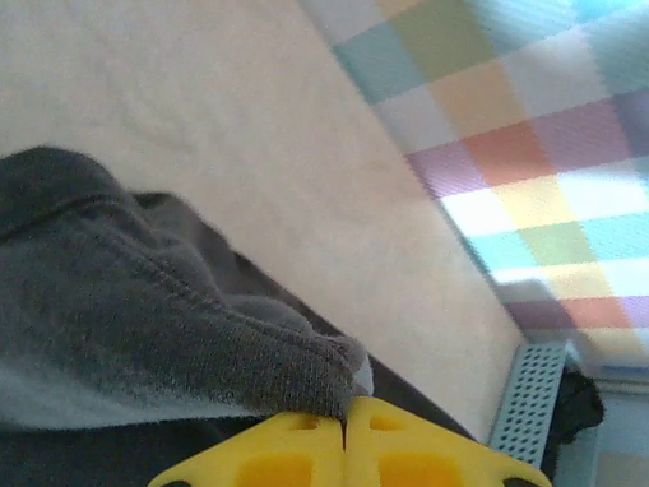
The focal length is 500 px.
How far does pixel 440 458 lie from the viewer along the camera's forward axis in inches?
2.76

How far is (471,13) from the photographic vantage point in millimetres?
494

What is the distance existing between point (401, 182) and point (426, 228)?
7.8cm

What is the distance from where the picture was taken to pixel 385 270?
611mm

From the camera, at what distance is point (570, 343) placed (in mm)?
793

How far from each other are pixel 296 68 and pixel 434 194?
0.918 feet

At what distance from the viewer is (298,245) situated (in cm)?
51.5

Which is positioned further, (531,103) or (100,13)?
(531,103)

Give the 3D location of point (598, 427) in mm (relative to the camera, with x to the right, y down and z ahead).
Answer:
(479, 322, 856)

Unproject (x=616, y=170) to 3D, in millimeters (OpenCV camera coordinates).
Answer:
(340, -85, 566)

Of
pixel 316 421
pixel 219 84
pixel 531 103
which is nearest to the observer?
pixel 316 421

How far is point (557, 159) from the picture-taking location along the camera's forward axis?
58.8cm

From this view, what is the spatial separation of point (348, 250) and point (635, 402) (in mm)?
681

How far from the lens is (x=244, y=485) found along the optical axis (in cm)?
7.1

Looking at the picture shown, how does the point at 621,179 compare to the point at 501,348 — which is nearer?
the point at 621,179

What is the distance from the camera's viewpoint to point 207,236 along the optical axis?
1.363ft

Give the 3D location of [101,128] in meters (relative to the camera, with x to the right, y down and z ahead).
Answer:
(-0.170, -0.088, 0.384)

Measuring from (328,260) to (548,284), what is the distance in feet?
1.39

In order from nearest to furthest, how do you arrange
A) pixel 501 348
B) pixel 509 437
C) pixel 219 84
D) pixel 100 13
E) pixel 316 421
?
pixel 316 421
pixel 100 13
pixel 219 84
pixel 509 437
pixel 501 348

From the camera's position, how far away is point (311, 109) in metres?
0.55

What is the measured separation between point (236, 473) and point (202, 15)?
0.47 metres

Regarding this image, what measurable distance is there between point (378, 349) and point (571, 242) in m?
0.33

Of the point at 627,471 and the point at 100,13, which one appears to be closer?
the point at 100,13
